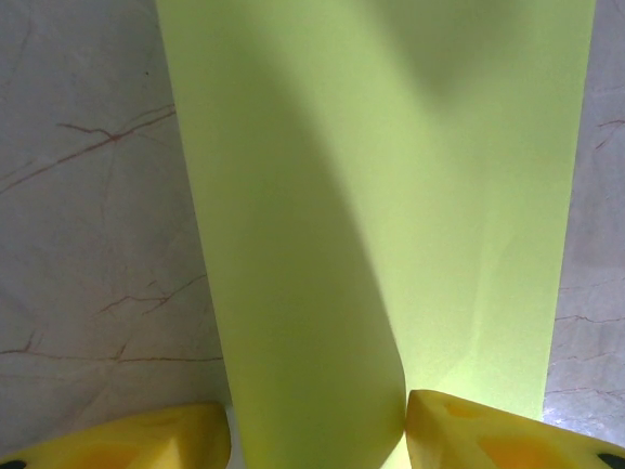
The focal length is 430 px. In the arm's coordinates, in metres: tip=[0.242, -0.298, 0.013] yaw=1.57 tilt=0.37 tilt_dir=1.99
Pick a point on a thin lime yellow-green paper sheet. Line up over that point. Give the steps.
Thin lime yellow-green paper sheet: pixel (378, 138)
Going straight down, the gripper lands at: (307, 413)
Gap right in the image ≈ 0.014 m
Gap up in the image ≈ 0.058 m
Image right, in the arm's axes = (cos(yaw), sin(yaw)) = (cos(1.57), sin(1.57)) = (0.001, 1.000)
Image up, in the arm's axes = (-sin(yaw), cos(yaw)) = (-1.000, 0.001)
Move = gap right × image right + gap up × image up = 0.014 × (0.001, 1.000) + 0.058 × (-1.000, 0.001) = (-0.058, 0.014) m
New position = tip + move = (0.242, -0.298) + (-0.058, 0.014) = (0.184, -0.284) m
Distance to move = √((-0.058)² + 0.014²) = 0.060 m
Lined up before the move (within 0.02 m)? 0.060 ≥ 0.02, so no
